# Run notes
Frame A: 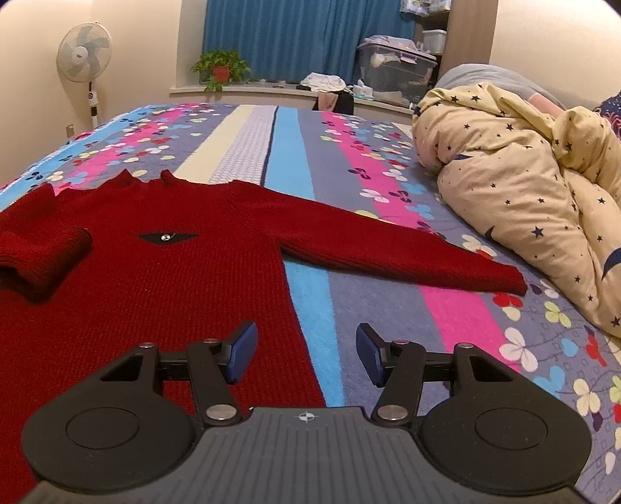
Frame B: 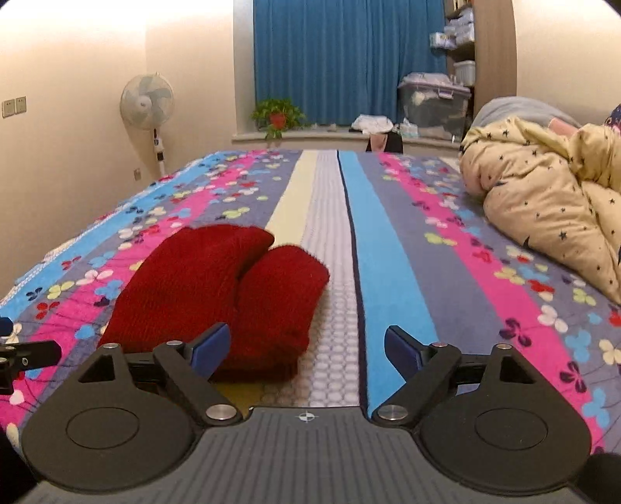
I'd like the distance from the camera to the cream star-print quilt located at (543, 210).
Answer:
0.53 meters
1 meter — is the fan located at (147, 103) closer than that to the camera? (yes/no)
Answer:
no
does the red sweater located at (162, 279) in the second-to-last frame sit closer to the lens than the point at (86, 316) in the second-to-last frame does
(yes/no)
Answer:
no
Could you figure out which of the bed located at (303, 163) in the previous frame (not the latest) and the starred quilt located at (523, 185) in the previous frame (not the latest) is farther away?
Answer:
the bed
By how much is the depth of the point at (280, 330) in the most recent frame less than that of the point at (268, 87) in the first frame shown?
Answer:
1.50 meters
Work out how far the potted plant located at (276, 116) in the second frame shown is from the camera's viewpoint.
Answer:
2.14 meters
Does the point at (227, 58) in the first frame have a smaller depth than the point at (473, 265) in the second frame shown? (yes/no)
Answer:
no
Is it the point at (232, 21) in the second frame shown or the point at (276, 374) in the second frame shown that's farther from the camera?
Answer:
the point at (232, 21) in the second frame shown
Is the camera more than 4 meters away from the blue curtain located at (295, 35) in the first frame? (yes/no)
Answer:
no
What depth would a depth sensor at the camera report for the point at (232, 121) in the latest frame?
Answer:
2.01 meters
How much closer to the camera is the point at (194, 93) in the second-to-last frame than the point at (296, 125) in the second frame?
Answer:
0.55 meters
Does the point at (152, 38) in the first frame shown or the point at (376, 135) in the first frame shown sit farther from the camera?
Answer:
the point at (152, 38) in the first frame shown
